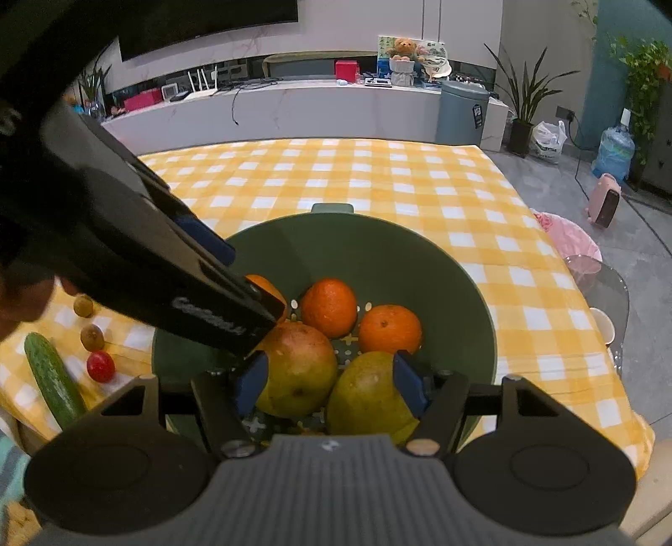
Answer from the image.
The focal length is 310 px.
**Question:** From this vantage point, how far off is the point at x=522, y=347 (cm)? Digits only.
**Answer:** 23.7

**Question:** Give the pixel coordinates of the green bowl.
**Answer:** x=420, y=261

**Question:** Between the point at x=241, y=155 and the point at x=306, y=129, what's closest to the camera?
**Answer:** point at x=241, y=155

